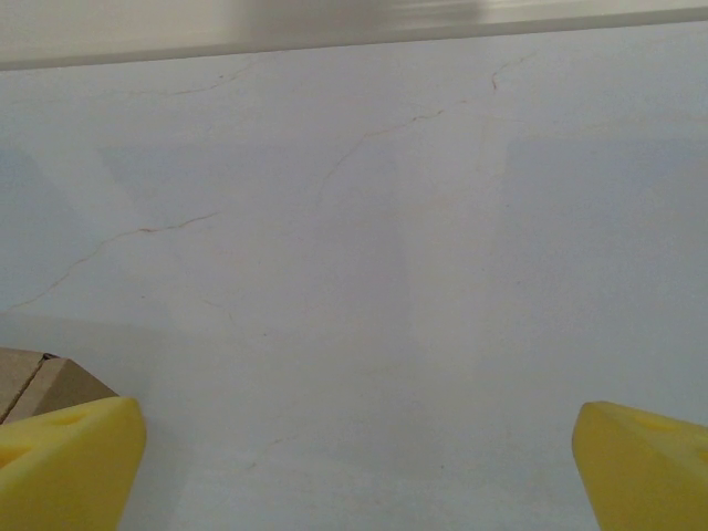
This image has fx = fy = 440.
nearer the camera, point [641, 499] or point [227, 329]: Point [641, 499].
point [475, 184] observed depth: 24.6cm.
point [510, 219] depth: 22.5cm.
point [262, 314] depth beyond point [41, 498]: 14.4cm.
